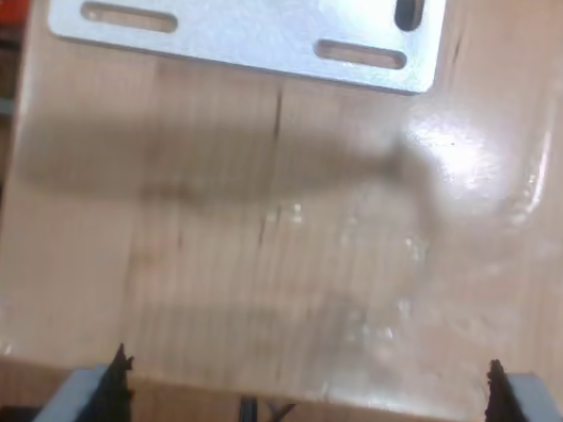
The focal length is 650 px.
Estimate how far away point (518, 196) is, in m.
0.216
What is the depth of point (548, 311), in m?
0.220
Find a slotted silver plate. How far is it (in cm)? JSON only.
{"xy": [247, 25], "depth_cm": 20.4}
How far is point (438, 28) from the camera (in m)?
0.207
